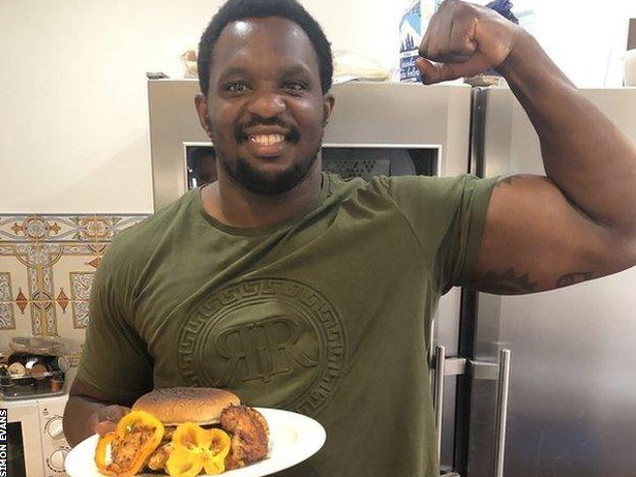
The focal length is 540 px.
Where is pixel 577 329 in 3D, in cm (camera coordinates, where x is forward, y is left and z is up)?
(129, -62, -22)

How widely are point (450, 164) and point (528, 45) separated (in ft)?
1.55

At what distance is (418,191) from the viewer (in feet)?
2.82

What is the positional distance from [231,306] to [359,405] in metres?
0.24

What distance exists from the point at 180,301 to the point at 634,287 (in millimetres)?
1069

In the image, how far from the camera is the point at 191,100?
1.14 meters

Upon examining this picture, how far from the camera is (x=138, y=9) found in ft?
5.62

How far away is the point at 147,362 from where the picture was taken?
937mm

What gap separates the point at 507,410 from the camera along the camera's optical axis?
4.29 feet

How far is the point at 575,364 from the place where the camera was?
130cm

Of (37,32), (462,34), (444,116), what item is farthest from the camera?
(37,32)

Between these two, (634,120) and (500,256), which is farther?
(634,120)

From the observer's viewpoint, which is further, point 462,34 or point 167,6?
point 167,6

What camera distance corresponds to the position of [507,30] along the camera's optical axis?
30.6 inches

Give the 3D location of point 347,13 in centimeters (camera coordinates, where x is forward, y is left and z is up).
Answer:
(178, -10, 74)

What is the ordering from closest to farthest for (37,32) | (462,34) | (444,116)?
(462,34) < (444,116) < (37,32)

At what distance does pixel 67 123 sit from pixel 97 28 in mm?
317

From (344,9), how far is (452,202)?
3.87 ft

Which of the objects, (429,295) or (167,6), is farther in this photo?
(167,6)

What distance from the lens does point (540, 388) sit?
131cm

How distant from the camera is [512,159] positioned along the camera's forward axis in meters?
1.24

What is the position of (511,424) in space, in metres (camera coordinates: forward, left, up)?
(1.32, -0.48, -0.46)

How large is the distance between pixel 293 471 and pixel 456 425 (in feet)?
2.21
